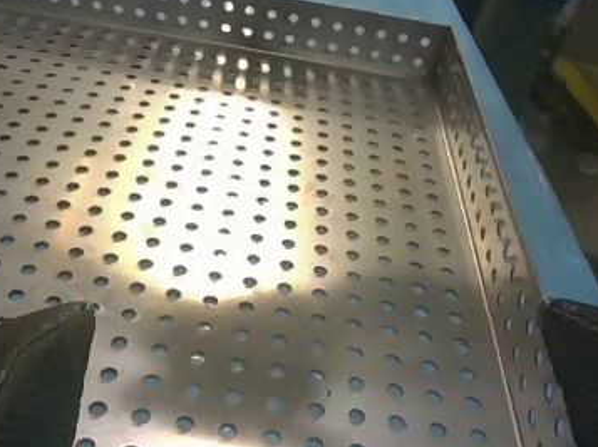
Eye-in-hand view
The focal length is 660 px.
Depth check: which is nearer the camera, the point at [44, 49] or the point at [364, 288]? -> The point at [364, 288]
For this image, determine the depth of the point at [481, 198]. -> 321 mm
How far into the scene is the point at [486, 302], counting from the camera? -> 284 mm
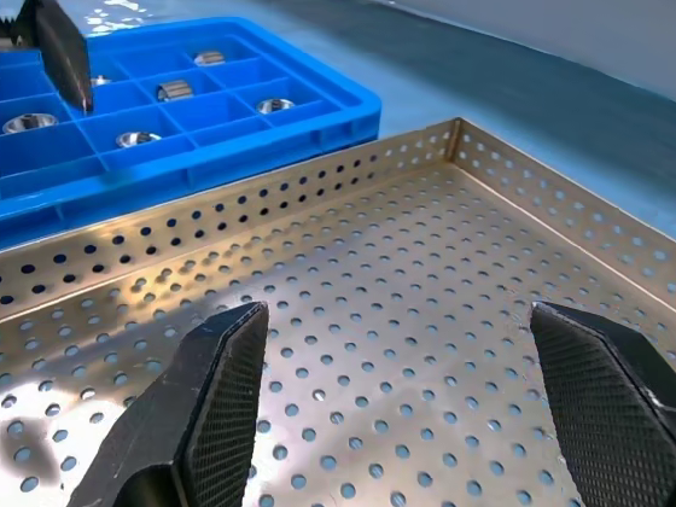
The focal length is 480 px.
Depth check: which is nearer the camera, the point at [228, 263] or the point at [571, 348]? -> The point at [571, 348]
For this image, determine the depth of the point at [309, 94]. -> 381 mm
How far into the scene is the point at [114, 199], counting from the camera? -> 252 mm
